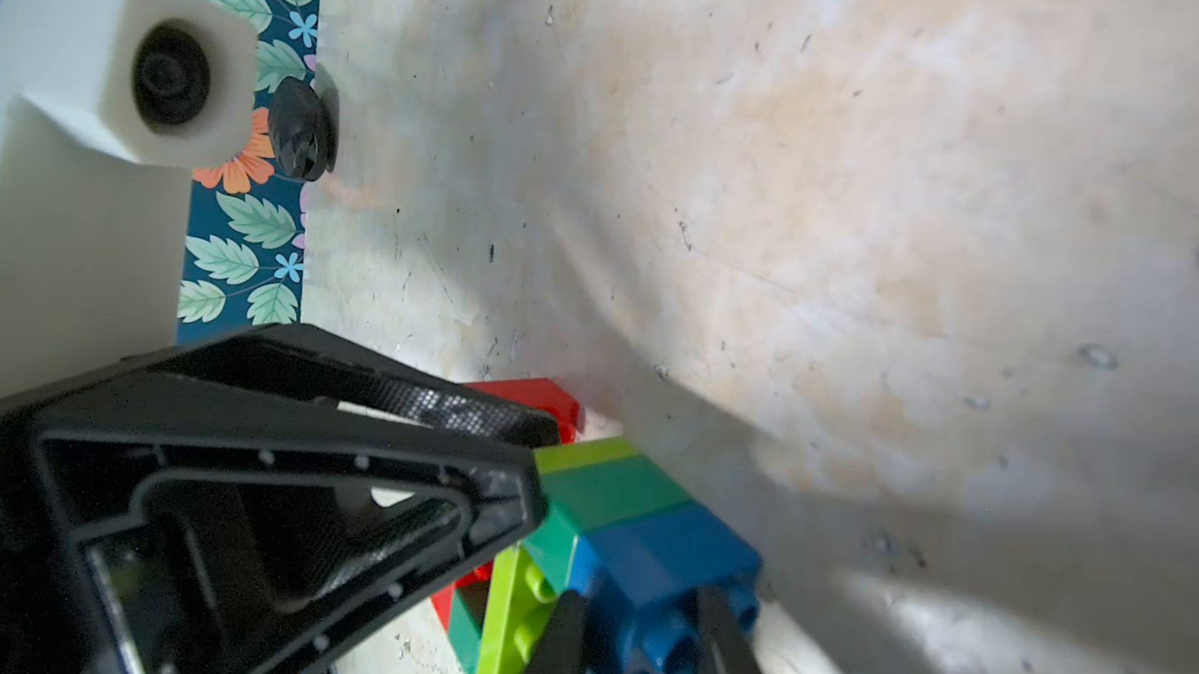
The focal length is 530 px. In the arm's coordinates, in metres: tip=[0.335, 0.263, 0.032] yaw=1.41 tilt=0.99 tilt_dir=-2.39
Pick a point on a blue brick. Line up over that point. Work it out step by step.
Blue brick: at (665, 552)
Going straight down, the gripper lands at: (630, 619)
Offset right in the picture ~ 0.003 m
Offset up in the picture ~ 0.011 m
Picture right, in the arm's axes = (cos(yaw), sin(yaw)) = (cos(1.41), sin(1.41)) = (0.160, 0.987)
Picture up, in the arm's axes = (-sin(yaw), cos(yaw)) = (-0.987, 0.160)
Move = offset right * picture right + offset up * picture up = 0.003 * (0.160, 0.987) + 0.011 * (-0.987, 0.160) = (-0.010, 0.005) m
Goal = tip + move = (0.335, 0.263) + (-0.010, 0.005) = (0.325, 0.268) m
Distance to move = sqrt((-0.010)**2 + 0.005**2) = 0.011 m
Lined up already (within 0.02 m)? 0.011 < 0.02, so yes
